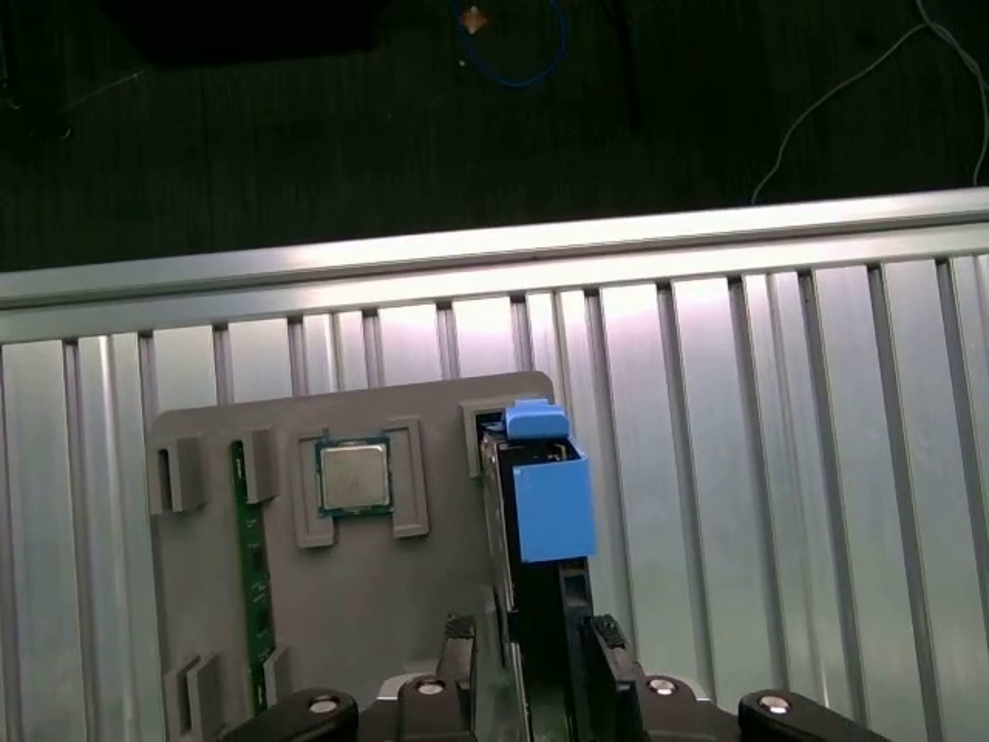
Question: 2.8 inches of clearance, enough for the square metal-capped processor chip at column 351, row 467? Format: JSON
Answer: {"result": true}

